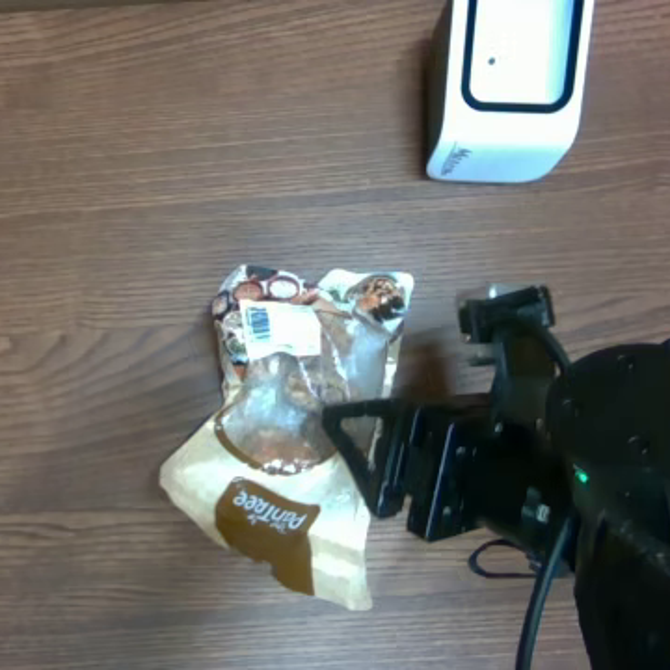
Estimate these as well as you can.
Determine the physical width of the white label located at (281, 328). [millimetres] Around 30 mm, I'd say.
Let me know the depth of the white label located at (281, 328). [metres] The white label located at (281, 328) sits about 0.39 m away.
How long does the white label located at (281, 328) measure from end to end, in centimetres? Estimated 5 cm.
